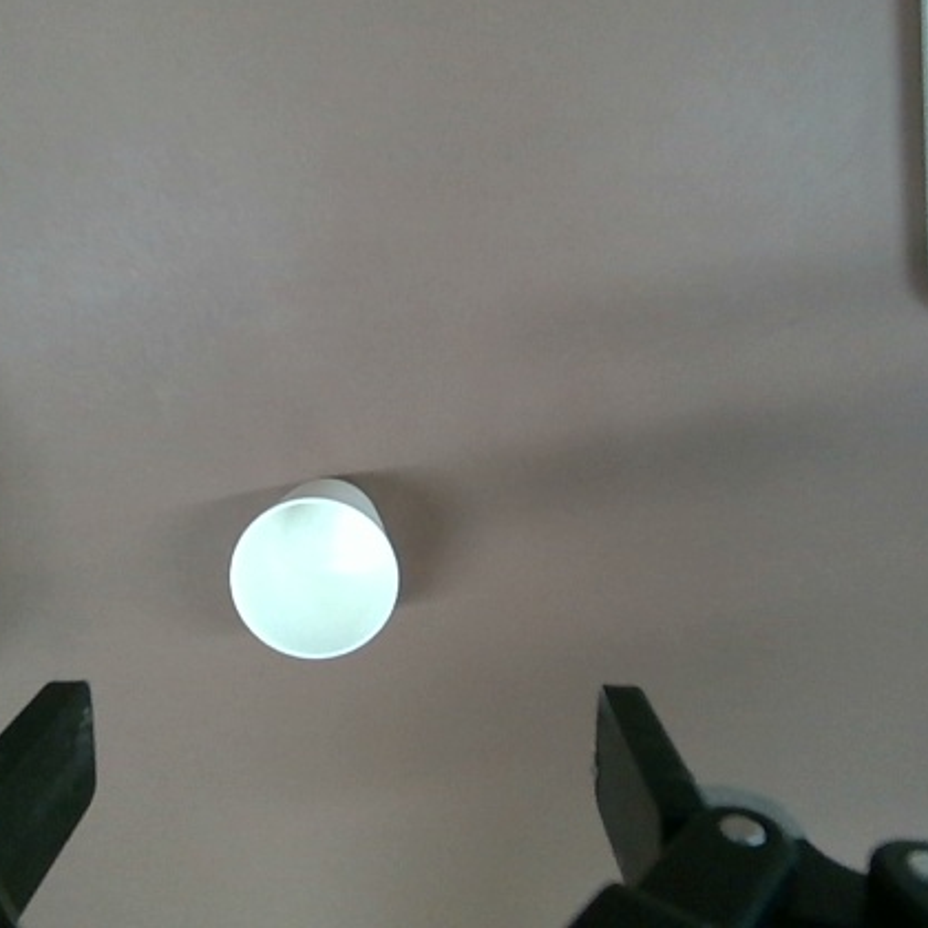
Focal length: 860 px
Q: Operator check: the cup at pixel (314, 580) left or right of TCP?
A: With respect to the fingers, the cup at pixel (314, 580) is located on the left.
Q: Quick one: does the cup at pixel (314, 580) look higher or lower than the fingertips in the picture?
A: The cup at pixel (314, 580) is higher in the picture.
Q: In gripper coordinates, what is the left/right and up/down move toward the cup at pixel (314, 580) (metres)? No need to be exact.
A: The in-plane displacement from the gripper axis to the cup at pixel (314, 580) amounts to 0.03 metres to the left and 0.04 metres down.
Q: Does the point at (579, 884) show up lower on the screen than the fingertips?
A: Yes.
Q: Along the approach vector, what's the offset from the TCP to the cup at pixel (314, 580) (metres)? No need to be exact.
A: Counting only the direction the gripper points, the cup at pixel (314, 580) is ahead of the jaw tips by 0.23 metres.
